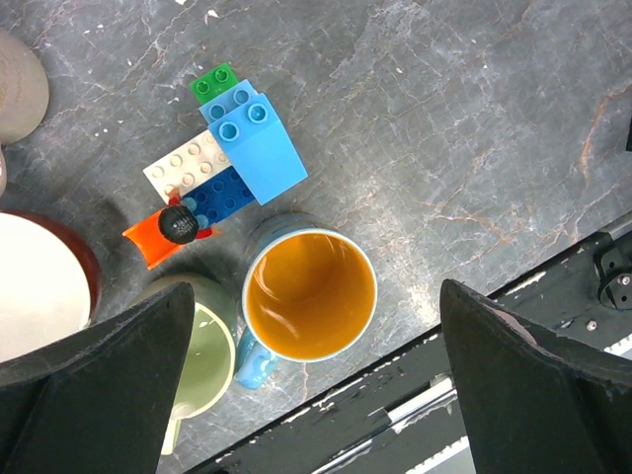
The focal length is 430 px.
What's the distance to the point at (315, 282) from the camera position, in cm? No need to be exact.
~37 centimetres
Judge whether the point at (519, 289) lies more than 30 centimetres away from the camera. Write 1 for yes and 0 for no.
1
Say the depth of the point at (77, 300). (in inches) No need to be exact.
~11 inches
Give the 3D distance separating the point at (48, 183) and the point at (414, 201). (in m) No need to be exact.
~0.30 metres
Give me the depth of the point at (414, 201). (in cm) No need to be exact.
~38 centimetres
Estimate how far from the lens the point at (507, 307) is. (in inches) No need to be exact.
~16 inches
